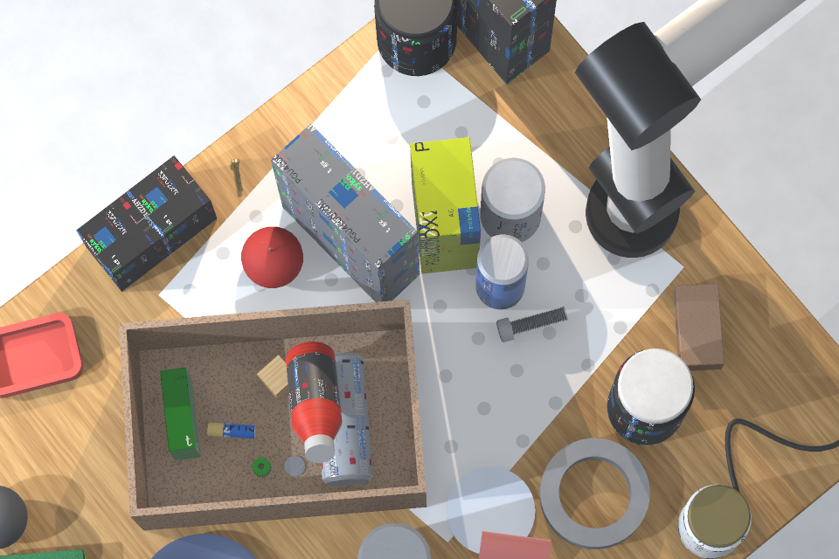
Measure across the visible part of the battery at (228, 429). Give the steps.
Real span ≈ 5.1 cm
Edges: (206, 428), (254, 432)
Span in pixels = sqrt((254 - 206)^2 + (432 - 428)^2) = 48 px
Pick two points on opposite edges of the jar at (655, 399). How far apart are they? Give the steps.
Real span ≈ 8.0 cm
Edges: (614, 378), (685, 414)
Span in pixels = sqrt((685 - 614)^2 + (414 - 378)^2) = 80 px
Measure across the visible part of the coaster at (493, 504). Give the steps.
Real span ≈ 9.2 cm
Edges: (448, 521), (530, 492)
Span in pixels = sqrt((530 - 448)^2 + (521 - 492)^2) = 87 px
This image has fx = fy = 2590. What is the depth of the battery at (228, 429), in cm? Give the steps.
Distance from the camera = focal length * real span / span in pixels = 2590 * 5.1 / 48 = 275.2 cm
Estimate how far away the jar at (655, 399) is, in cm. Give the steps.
Distance from the camera = focal length * real span / span in pixels = 2590 * 8.0 / 80 = 259.0 cm
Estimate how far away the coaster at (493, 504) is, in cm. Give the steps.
Distance from the camera = focal length * real span / span in pixels = 2590 * 9.2 / 87 = 273.9 cm
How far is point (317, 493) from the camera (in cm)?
262.1
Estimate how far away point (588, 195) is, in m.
2.776
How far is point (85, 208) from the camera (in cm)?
359.4
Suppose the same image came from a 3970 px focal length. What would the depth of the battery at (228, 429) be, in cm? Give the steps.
Distance from the camera = focal length * real span / span in pixels = 3970 * 5.1 / 48 = 421.8 cm
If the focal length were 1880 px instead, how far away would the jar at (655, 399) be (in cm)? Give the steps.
Distance from the camera = focal length * real span / span in pixels = 1880 * 8.0 / 80 = 188.0 cm
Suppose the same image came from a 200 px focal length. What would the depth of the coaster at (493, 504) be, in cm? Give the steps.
Distance from the camera = focal length * real span / span in pixels = 200 * 9.2 / 87 = 21.1 cm
